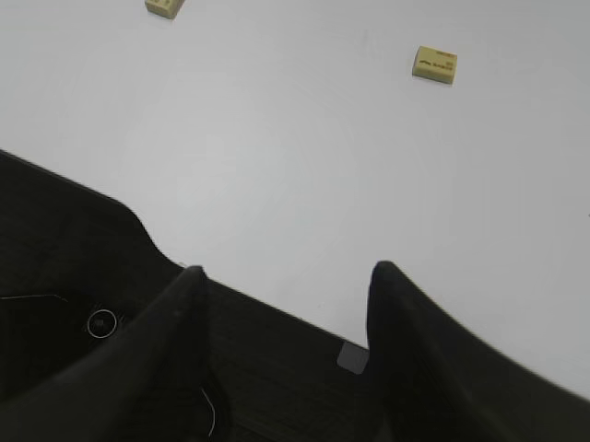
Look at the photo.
The eraser @ (435, 64) sits 36 cm from the camera.
To line the gripper up with the eraser @ (435, 64), it should move 12 cm right and 2 cm up.
